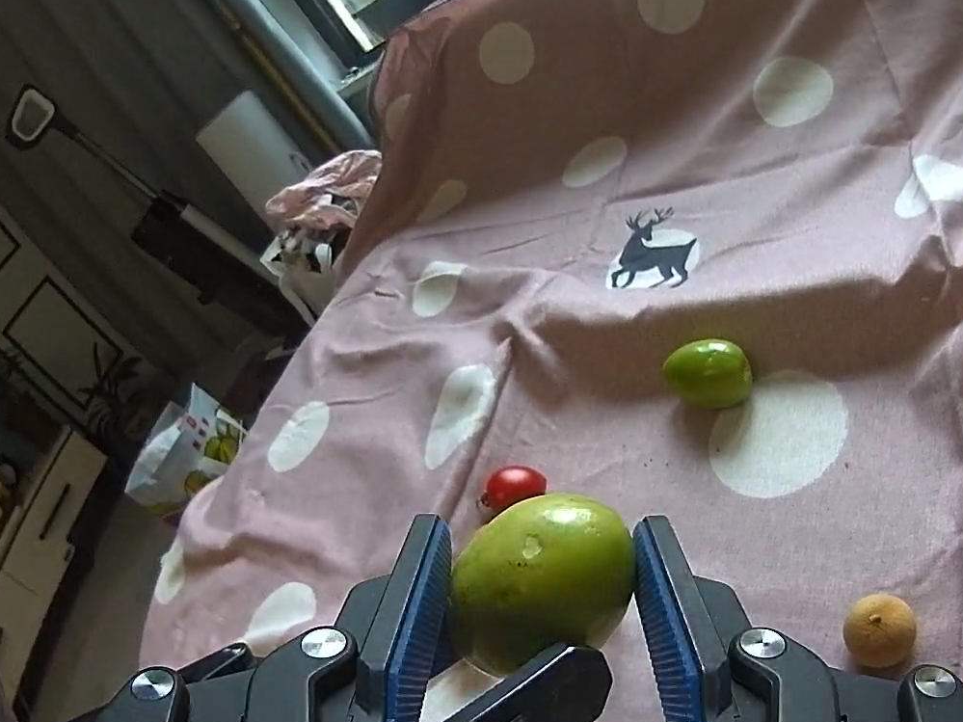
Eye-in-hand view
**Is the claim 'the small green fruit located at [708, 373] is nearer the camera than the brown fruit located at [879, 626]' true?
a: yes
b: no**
b

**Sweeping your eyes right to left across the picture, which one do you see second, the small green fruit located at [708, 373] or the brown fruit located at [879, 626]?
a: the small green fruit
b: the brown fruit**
a

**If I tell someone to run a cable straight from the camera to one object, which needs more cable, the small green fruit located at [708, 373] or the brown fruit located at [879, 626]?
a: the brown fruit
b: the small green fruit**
b

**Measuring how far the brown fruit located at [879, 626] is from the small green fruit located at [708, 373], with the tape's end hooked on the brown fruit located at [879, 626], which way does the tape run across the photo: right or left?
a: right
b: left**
b

